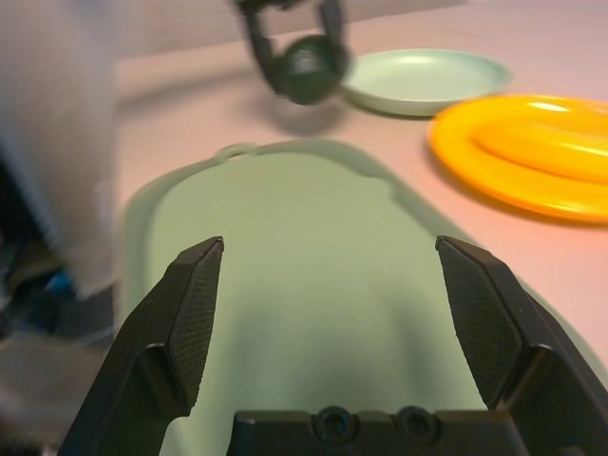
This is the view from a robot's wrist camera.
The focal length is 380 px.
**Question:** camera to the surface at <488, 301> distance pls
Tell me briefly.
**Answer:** Measured from the camera, the surface at <488, 301> is 9.3 centimetres away.

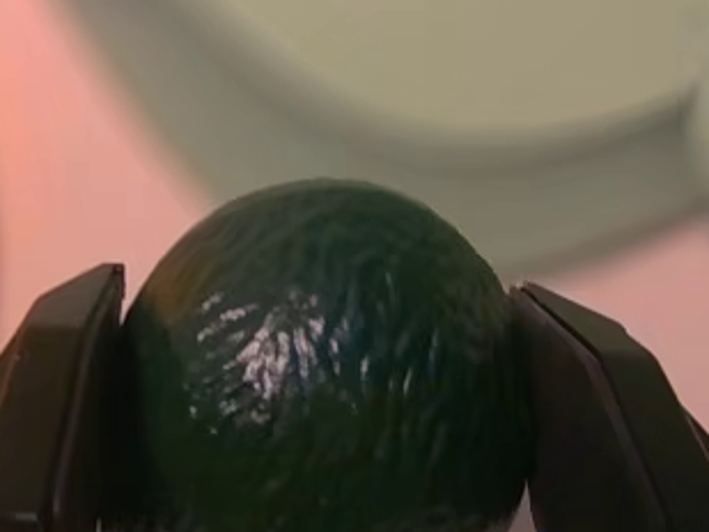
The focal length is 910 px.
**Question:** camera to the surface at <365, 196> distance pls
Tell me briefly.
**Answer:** Measured from the camera, the surface at <365, 196> is 11.6 centimetres away.

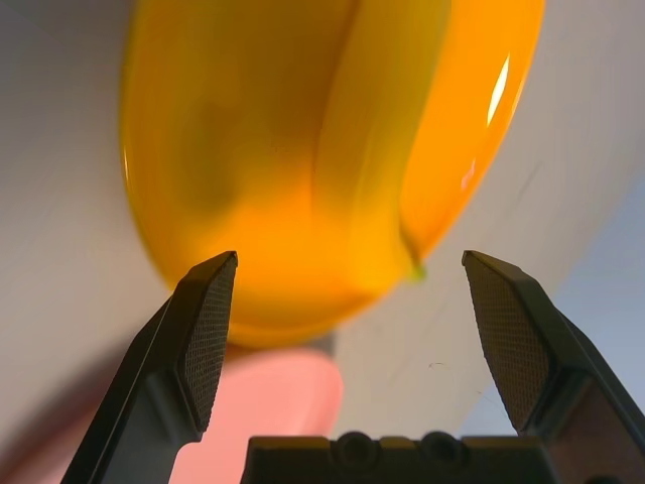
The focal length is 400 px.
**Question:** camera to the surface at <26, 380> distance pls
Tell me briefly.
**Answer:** Measured from the camera, the surface at <26, 380> is 13.8 centimetres away.

